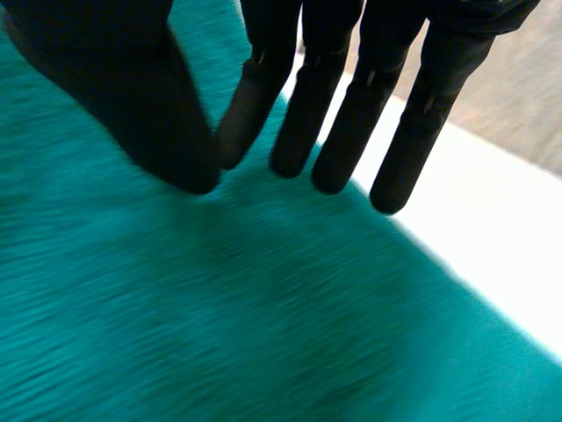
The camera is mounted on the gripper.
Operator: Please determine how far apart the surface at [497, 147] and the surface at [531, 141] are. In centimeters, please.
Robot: 4.2
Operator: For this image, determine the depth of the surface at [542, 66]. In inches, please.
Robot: 17.5
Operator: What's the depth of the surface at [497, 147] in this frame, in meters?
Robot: 0.495
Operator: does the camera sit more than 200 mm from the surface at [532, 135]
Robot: yes
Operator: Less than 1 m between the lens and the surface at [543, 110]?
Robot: yes
